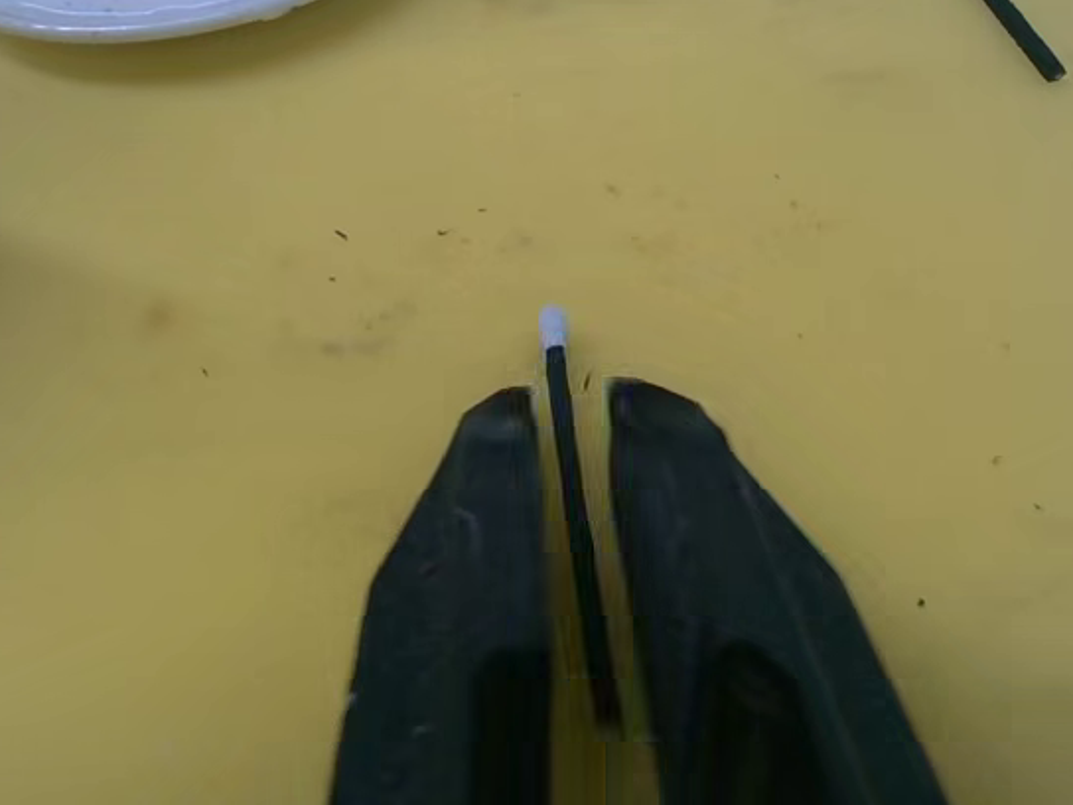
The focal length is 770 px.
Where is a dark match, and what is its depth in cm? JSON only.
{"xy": [559, 375], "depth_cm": 11.0}
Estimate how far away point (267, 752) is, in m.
0.083
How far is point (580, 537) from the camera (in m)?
0.094
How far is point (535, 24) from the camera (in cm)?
17.1
